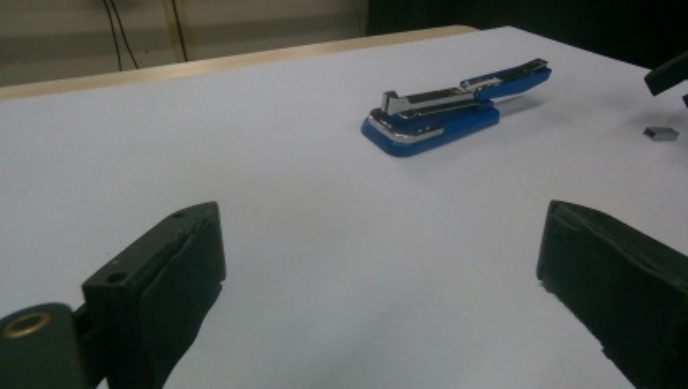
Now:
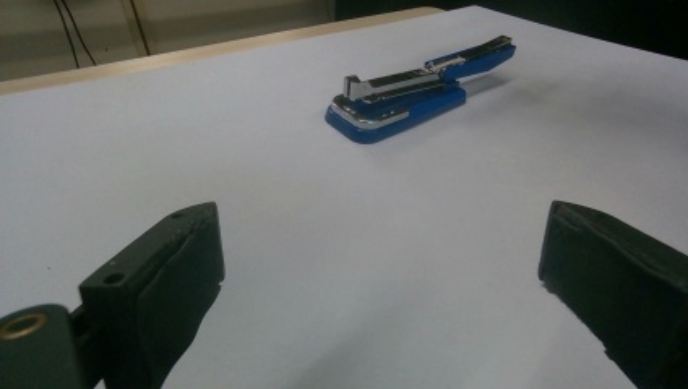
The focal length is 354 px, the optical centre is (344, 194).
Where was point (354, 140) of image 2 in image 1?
[389, 153]
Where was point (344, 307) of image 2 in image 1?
[378, 311]
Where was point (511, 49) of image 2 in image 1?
[547, 72]
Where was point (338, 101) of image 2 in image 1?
[375, 114]
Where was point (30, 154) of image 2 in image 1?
[89, 148]
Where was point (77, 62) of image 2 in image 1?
[120, 63]
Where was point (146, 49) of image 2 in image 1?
[184, 54]
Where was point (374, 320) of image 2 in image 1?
[405, 326]
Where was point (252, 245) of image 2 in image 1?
[291, 247]
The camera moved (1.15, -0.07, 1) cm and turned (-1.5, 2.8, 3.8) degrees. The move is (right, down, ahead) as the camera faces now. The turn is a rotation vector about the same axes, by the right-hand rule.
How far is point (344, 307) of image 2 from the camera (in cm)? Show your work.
Match in image 1: (378, 311)
Lens distortion: small
With the camera's turn undone = (378, 311) rotated by (1.5, -2.8, -3.8) degrees = (368, 298)
Parallax in x = 368 - 344 = 24 px
Pixels from centre = 368 - 344 = 24 px
Depth = (focal length * move right - pixels from centre * move ahead) / parallax = (354 * 1.15 - 24 * 1) / 24 = (407.1 - 24) / 24 = 383.1 / 24 = 16.0 cm
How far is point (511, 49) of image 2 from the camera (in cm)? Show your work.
Match in image 1: (547, 72)
Lens distortion: small
With the camera's turn undone = (547, 72) rotated by (1.5, -2.8, -3.8) degrees = (518, 52)
Parallax in x = 518 - 511 = 7 px, too small to triangulate
Depth by eye ≈ 35.7 cm
